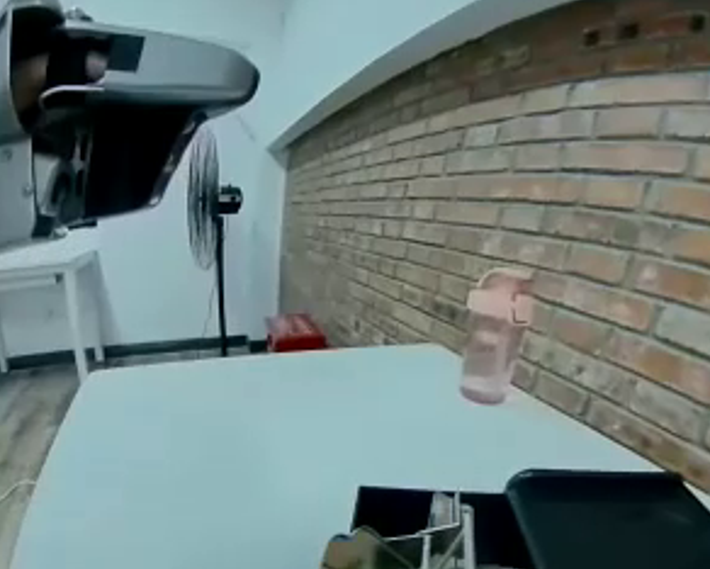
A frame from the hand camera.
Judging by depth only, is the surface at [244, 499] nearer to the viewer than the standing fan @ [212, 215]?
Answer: yes
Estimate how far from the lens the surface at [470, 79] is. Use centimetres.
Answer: about 89.1 centimetres
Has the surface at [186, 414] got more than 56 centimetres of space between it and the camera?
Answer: no
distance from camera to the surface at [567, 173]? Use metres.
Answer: about 0.597 metres
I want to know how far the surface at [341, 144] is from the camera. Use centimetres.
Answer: about 173.0 centimetres
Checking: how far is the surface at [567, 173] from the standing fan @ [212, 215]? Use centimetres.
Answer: about 218.0 centimetres
